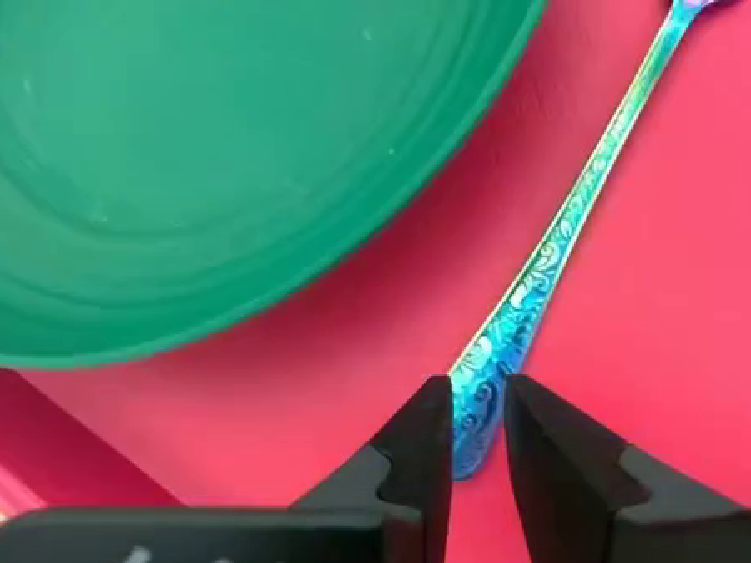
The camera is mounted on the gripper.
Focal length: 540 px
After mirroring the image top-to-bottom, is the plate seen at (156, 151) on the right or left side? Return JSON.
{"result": "left"}
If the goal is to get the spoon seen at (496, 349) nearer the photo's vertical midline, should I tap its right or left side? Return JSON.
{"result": "right"}
